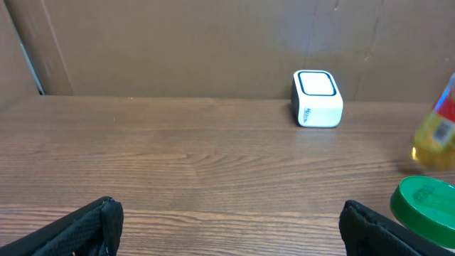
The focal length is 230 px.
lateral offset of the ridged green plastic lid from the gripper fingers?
Taken left-right from the claw, the ridged green plastic lid is located 182 millimetres right.

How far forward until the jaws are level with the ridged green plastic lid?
The fingertips would draw level with the ridged green plastic lid after a forward move of 92 millimetres.

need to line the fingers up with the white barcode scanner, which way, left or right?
Compared with the jaws, the white barcode scanner is off to the right.

